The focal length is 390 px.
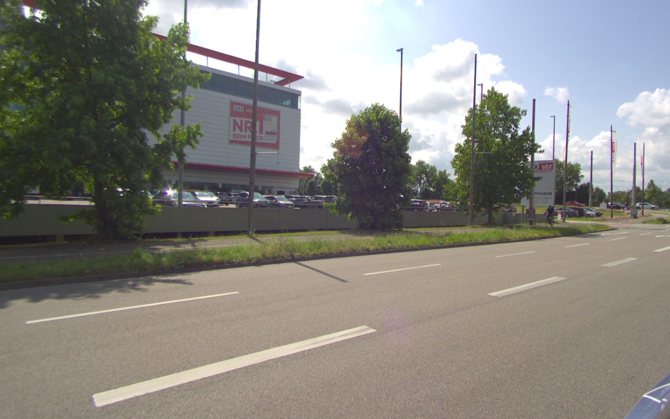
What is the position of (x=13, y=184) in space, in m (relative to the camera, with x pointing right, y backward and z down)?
(-9.31, -11.49, -0.69)

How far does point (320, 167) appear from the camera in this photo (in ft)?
68.5

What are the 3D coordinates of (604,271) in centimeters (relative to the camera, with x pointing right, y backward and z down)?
(656, -938, 146)

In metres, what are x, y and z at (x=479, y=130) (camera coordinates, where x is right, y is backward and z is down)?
(10.32, -27.39, -5.42)

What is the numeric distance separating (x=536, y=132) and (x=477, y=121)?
5.94 m

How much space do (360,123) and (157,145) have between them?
10237 millimetres

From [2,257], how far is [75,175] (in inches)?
183

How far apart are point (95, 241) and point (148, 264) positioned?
506 cm

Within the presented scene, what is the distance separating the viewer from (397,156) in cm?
2056

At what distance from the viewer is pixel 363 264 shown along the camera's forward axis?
1038 centimetres

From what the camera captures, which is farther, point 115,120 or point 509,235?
point 509,235

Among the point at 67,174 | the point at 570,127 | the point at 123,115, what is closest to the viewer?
the point at 123,115

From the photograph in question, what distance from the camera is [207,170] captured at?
74.7 metres

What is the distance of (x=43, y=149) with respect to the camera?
419 inches

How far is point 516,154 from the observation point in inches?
1146

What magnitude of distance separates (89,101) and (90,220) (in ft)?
17.6

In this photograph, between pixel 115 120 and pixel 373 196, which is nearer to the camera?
pixel 115 120

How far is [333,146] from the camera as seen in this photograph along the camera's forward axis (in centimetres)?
2182

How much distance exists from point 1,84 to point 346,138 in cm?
1372

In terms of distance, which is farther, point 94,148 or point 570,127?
point 570,127

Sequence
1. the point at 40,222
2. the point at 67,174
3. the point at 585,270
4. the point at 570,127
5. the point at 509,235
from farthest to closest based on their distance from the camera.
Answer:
the point at 570,127 > the point at 509,235 > the point at 40,222 > the point at 67,174 > the point at 585,270

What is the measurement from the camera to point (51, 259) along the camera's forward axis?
358 inches

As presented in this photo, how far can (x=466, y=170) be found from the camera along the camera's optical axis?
94.8 feet
